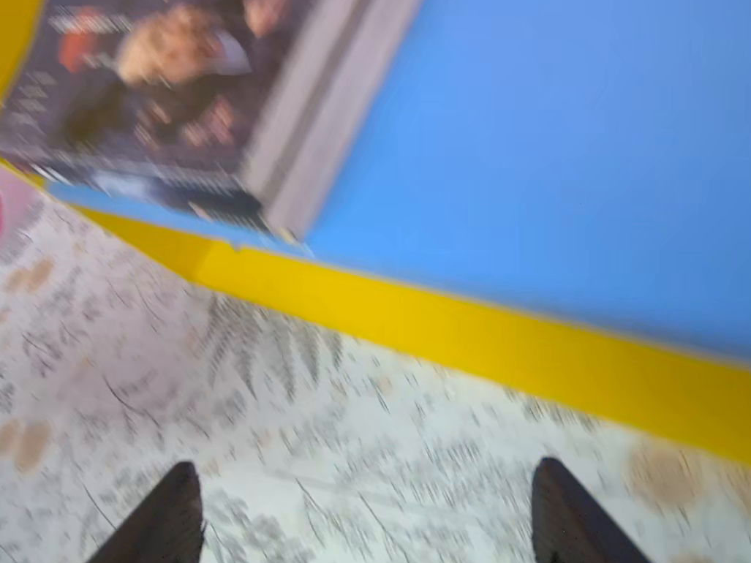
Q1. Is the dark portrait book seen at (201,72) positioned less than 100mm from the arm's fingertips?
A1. no

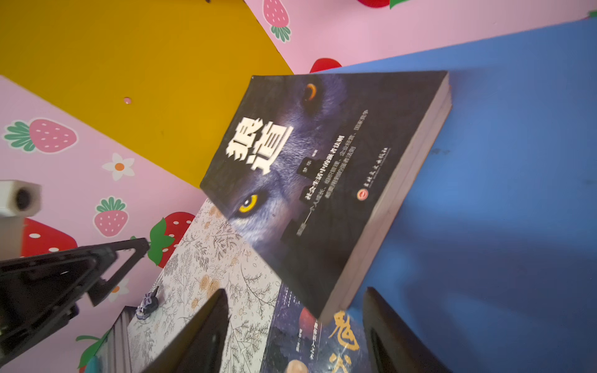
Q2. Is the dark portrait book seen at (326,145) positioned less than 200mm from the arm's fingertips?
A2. yes

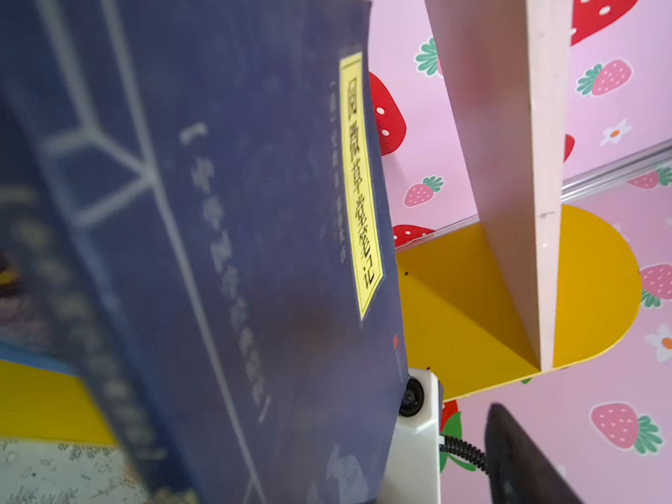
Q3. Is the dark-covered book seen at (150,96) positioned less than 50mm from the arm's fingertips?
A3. no

